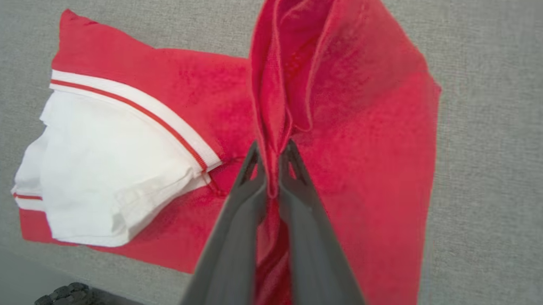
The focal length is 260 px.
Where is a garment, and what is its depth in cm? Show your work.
Pixel: (202, 89)
Edges: (51, 97), (434, 147)
Apparent size = √((434 − 51)² + (147 − 97)²) = 386 px
Real size ≈ 29.1 cm
Depth = focal length × real size / apparent size = 260 × 29.1 / 386 = 19.6 cm
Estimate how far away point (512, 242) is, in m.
0.16
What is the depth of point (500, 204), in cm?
16.6
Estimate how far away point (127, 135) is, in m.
0.19
